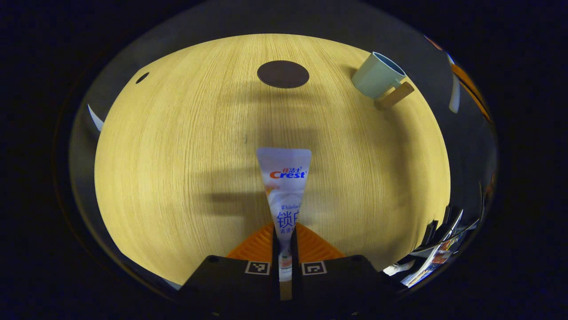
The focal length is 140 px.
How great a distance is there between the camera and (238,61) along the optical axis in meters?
0.191

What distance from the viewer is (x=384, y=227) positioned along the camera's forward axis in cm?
16.9

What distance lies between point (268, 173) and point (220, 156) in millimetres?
75

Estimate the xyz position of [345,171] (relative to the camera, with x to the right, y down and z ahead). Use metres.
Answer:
(0.082, 0.014, 0.176)

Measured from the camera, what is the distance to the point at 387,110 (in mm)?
216

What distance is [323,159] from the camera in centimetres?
17.7

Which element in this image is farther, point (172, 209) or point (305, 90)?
point (305, 90)

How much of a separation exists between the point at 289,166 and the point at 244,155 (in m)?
0.066

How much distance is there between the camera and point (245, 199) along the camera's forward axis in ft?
0.504

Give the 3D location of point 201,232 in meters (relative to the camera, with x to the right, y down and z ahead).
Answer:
(-0.101, 0.097, 0.133)

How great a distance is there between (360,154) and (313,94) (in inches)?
4.99

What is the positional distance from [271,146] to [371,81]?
221mm

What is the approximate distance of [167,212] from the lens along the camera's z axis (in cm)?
12.9

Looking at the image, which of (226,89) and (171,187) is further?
(226,89)

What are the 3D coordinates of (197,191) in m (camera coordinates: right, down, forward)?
(-0.103, 0.039, 0.144)

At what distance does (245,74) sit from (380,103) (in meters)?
0.266

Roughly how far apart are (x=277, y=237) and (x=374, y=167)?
17.4 centimetres

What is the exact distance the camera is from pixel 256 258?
0.079m

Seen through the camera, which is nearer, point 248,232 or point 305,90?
point 248,232

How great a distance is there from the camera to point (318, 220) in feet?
0.527

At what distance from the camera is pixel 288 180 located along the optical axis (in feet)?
0.408
